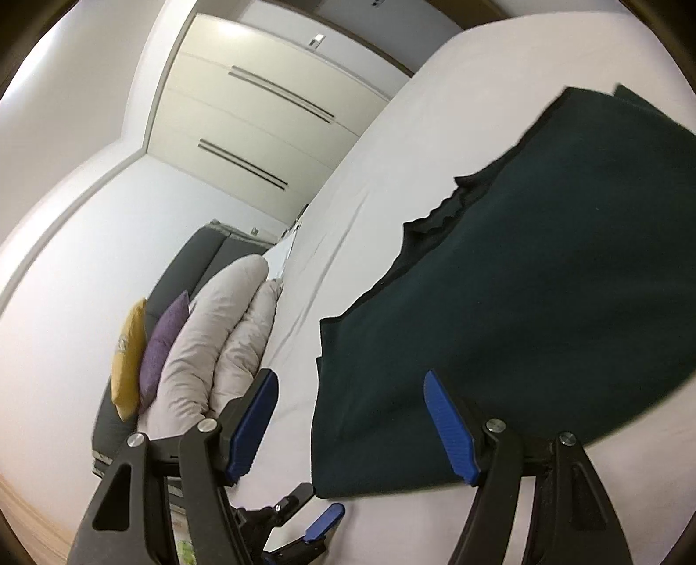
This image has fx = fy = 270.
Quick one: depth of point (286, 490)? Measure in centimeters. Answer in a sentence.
The distance between the lens and point (286, 490) is 30.3 centimeters.
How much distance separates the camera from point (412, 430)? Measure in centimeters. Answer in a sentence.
In this image, the depth of point (412, 430) is roughly 16.9 centimeters.
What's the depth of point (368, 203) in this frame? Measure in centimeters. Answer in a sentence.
From where the picture was taken, point (368, 203) is about 57.0 centimeters away.
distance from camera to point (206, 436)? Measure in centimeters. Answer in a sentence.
From the lens, point (206, 436) is about 6.8 centimeters away.
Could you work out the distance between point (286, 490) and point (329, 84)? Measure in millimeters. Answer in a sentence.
Measured in 3D, the distance from point (286, 490) to point (329, 84) is 2457 millimeters.
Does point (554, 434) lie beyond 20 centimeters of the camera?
No.
